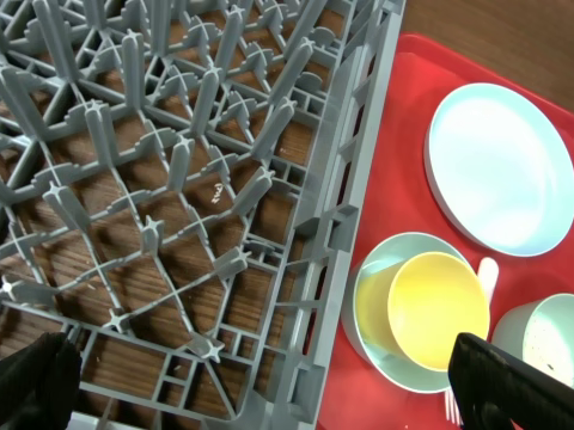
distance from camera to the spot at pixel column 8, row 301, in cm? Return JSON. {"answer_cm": 24.3}
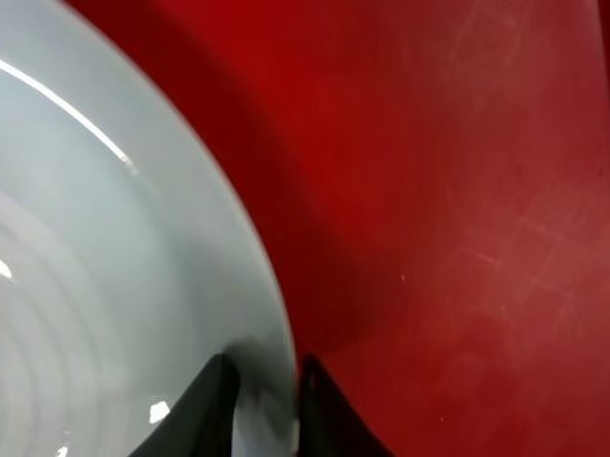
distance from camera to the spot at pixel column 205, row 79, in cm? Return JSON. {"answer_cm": 8.6}
